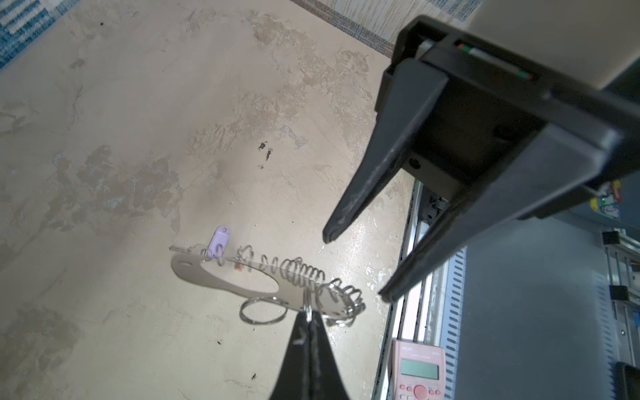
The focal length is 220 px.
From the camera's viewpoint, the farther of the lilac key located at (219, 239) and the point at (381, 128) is the lilac key located at (219, 239).
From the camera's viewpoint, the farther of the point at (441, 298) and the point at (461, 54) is the point at (441, 298).
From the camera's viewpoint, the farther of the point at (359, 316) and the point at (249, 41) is the point at (249, 41).
